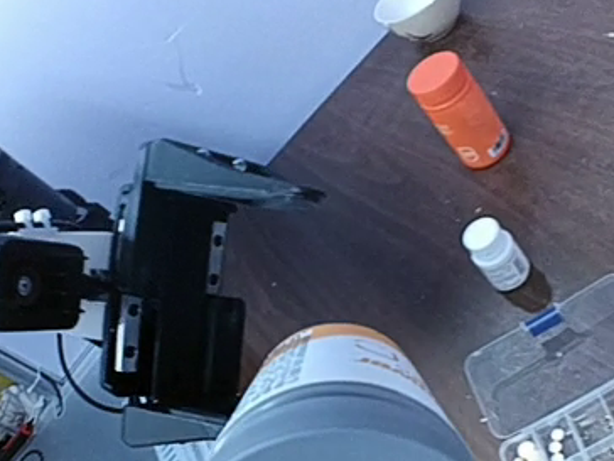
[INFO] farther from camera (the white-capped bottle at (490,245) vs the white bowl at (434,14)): The white bowl.
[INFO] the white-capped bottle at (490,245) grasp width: 1.2 in.
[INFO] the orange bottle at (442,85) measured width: 2.0 in.
